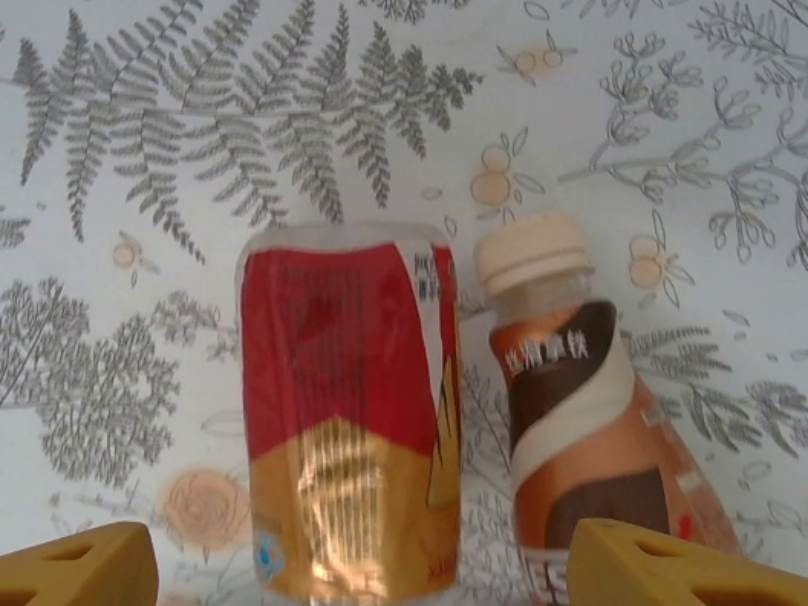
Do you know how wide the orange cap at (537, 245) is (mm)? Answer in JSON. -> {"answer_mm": 18}
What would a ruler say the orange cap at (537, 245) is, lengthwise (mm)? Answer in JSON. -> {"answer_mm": 32}
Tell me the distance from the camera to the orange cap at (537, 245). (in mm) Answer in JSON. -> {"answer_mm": 169}
